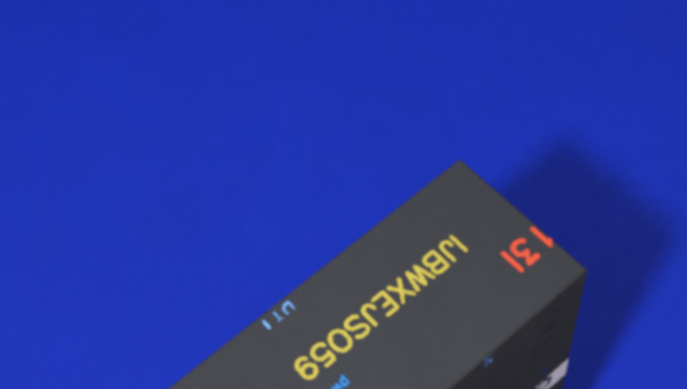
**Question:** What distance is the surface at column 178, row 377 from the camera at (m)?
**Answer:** Around 0.612 m

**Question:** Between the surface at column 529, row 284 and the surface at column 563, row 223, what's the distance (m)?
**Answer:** Around 0.253 m

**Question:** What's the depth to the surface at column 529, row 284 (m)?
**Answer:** Around 0.398 m

